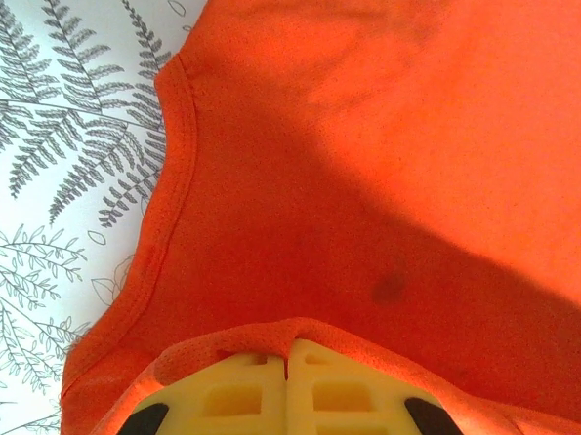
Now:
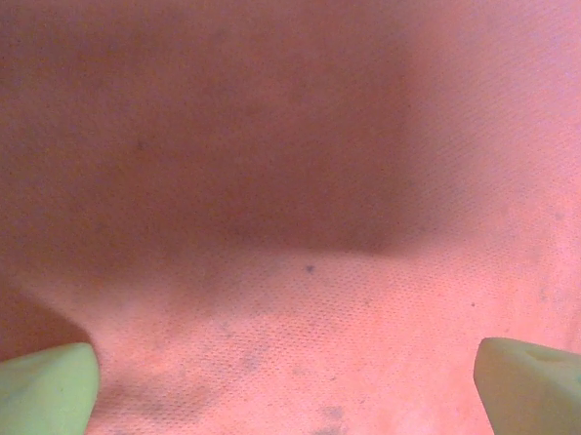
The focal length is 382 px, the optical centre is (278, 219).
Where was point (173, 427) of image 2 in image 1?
out of view
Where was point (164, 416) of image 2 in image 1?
out of view
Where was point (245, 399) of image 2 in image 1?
out of view
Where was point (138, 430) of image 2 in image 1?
out of view
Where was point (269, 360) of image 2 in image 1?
out of view
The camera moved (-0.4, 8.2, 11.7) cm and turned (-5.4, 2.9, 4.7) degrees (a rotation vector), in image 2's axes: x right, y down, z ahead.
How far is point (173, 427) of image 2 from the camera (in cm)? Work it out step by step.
Same point in image 1: out of view, so can't triangulate
Depth ≈ 11.7 cm
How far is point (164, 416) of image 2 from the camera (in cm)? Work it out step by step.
Same point in image 1: out of view, so can't triangulate
Depth ≈ 11.5 cm
